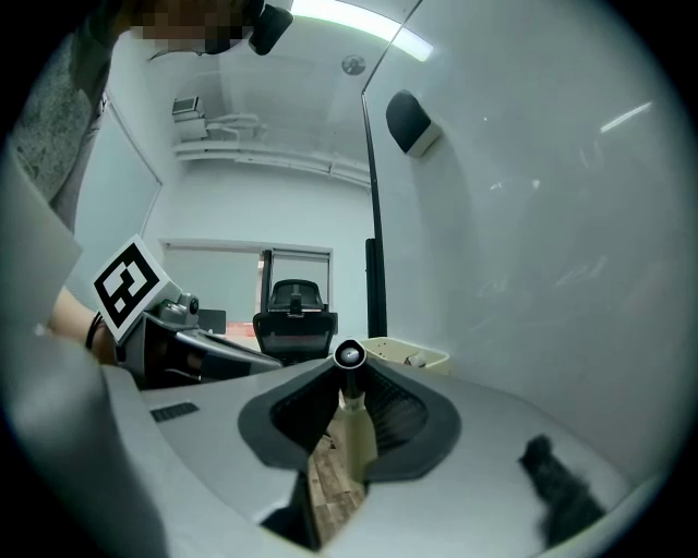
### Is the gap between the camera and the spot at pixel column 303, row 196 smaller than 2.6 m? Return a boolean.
true

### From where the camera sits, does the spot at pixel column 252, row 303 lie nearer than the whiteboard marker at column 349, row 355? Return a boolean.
false

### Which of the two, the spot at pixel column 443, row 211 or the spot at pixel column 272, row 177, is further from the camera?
spot at pixel column 272, row 177

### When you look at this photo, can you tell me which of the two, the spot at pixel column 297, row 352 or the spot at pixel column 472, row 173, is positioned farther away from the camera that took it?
spot at pixel column 297, row 352

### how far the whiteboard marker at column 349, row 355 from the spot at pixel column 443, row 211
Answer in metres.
0.16

